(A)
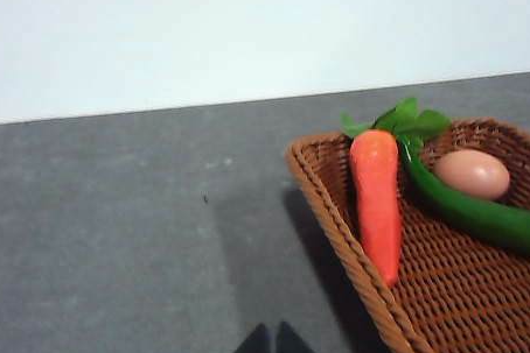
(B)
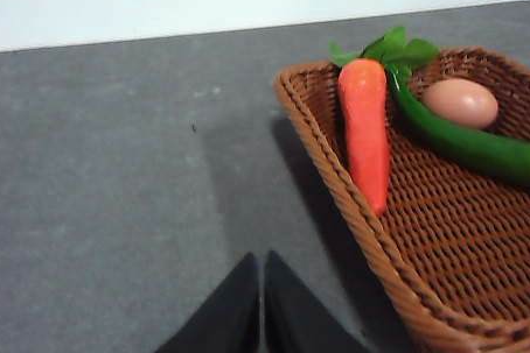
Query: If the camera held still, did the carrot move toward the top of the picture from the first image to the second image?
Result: yes
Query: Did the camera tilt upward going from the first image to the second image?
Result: no
